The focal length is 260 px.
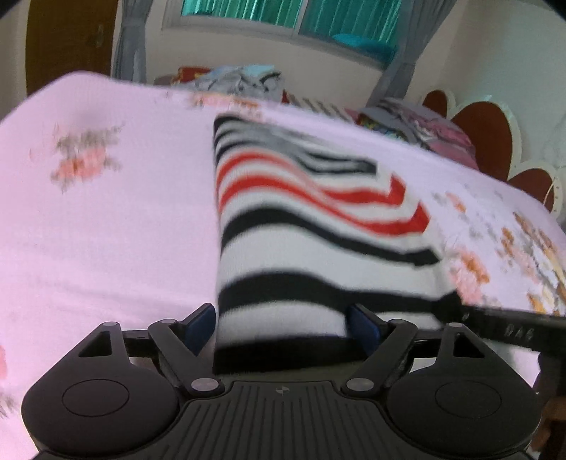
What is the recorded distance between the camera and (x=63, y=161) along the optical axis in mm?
191

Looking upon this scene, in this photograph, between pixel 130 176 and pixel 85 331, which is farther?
pixel 130 176

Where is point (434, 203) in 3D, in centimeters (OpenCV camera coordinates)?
(23.6, -6.7, 36.3)

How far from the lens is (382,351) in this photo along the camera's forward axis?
0.253ft

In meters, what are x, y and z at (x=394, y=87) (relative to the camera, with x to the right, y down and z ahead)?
(0.825, -1.181, 1.578)

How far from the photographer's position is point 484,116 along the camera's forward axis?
1156 millimetres

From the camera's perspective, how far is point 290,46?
1.323 meters

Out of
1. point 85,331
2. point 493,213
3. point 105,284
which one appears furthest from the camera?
point 493,213

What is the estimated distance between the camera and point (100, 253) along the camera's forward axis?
0.153 meters

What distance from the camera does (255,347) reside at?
116 millimetres

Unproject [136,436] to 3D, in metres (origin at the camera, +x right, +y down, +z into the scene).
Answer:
(-0.031, 0.040, 0.038)

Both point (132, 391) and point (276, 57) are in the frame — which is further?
point (276, 57)

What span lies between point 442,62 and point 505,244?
199.2 cm

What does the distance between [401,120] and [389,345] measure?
1395mm

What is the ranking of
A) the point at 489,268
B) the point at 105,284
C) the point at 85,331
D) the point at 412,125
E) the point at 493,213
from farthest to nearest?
1. the point at 412,125
2. the point at 493,213
3. the point at 489,268
4. the point at 105,284
5. the point at 85,331

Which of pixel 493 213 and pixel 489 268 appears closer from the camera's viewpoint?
pixel 489 268

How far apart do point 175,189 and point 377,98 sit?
1.898 metres

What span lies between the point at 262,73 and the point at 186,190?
122.9 cm

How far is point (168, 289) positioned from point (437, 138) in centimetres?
127.6

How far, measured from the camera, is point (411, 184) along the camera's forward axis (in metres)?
0.382

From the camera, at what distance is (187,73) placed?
3.620 ft

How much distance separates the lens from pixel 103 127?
24.5 cm

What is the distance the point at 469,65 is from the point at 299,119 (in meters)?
1.890
